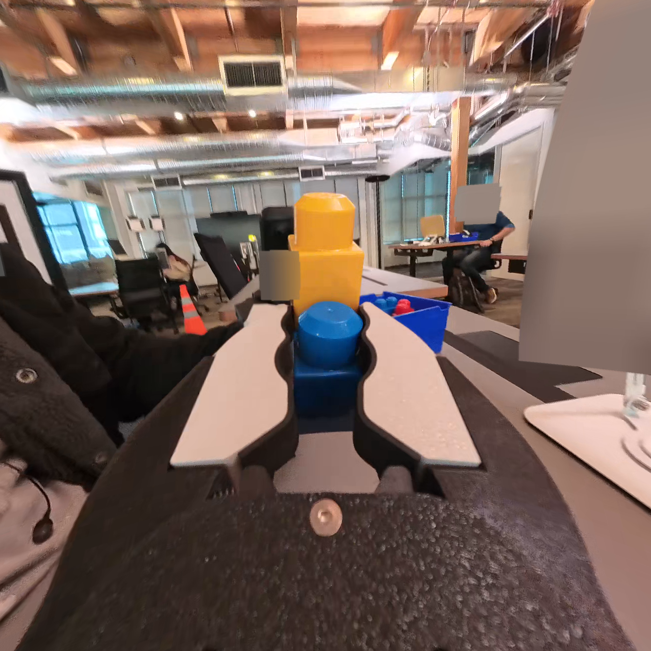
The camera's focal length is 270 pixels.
(1) depth of the spot at pixel (309,28)
Solution: It's about 311 cm away.
(2) In this photo, does the spot at pixel (21,534) lie less than 40 cm from the point the shot was taken from? (yes/no)
Solution: Yes
(3) Distance of the spot at pixel (356,9) from camera < 140 cm? (yes/no)
Solution: No
(4) Out of the spot at pixel (384,103) and the spot at pixel (92,101), which one is the farther away?
Solution: The more distant is the spot at pixel (384,103).
(5) Where along the depth axis is the spot at pixel (102,640), counting from the camera?
Solution: Approximately 4 cm.
